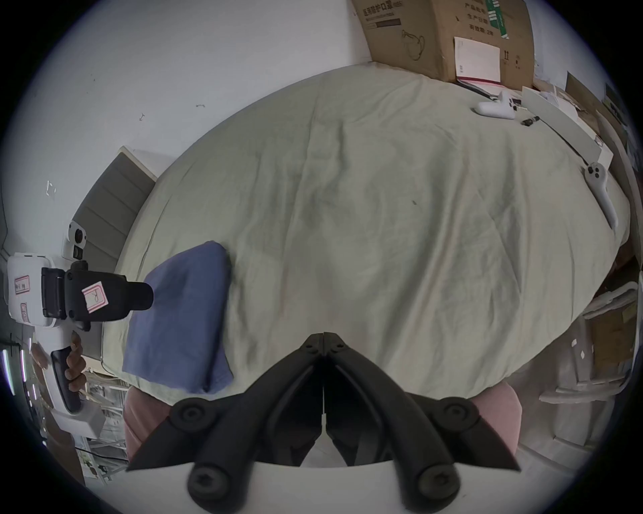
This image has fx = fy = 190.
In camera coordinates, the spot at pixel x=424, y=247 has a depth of 14.9 centimetres.
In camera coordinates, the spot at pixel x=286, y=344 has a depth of 15.3 centimetres.
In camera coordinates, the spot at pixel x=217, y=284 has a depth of 18.6 centimetres.
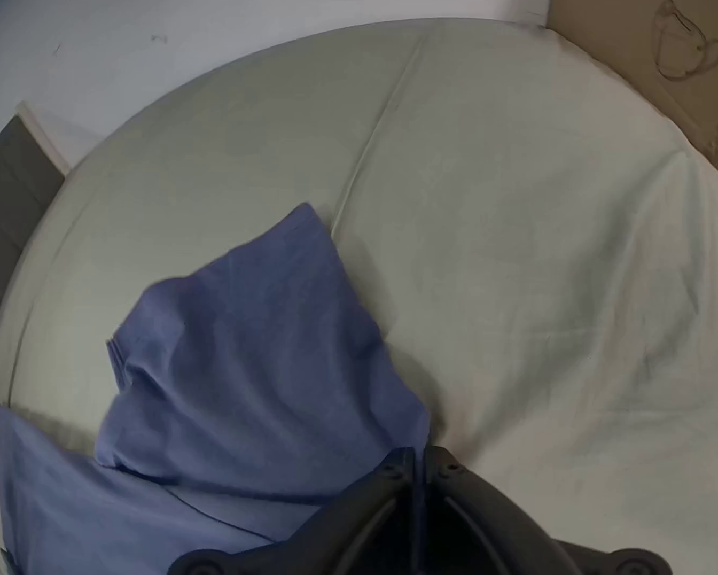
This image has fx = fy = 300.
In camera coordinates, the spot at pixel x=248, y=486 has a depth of 10.9 centimetres.
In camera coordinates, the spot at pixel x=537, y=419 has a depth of 9.8 centimetres.
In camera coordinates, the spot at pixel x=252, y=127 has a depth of 28.2 centimetres.
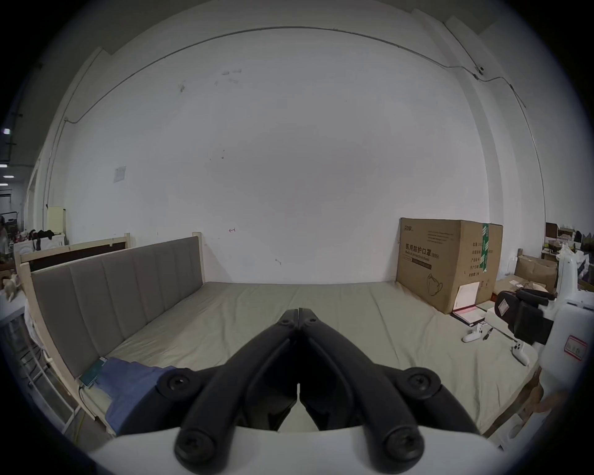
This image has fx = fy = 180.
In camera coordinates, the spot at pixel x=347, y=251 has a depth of 121.8 centimetres.
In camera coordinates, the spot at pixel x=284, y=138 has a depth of 113.0 centimetres.
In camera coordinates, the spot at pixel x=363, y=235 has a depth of 120.8 centimetres.
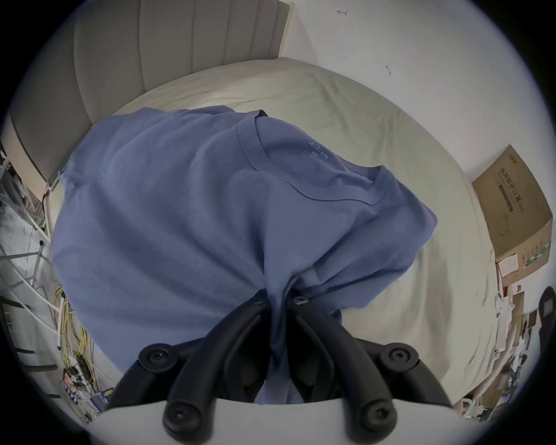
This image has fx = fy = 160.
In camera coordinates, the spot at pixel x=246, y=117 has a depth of 15.5 centimetres.
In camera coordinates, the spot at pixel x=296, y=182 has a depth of 14.3 centimetres.
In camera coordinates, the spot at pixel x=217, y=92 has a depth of 23.5 centimetres.
